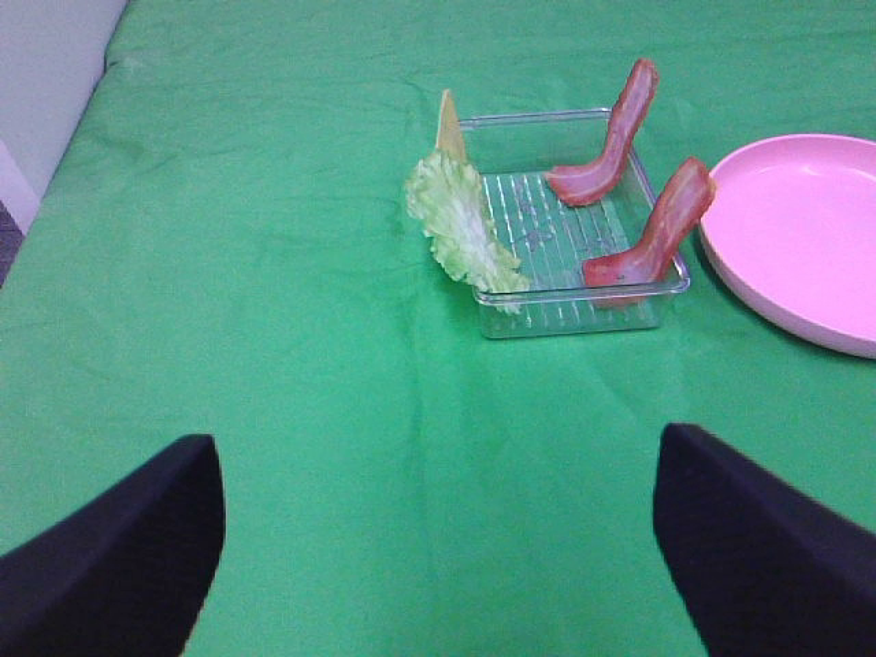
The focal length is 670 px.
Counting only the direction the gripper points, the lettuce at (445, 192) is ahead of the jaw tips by 33.2cm.
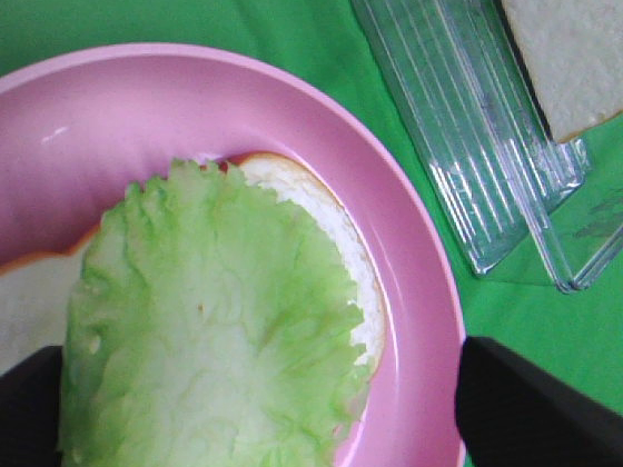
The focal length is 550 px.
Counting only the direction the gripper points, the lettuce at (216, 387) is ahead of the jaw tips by 3.1cm.
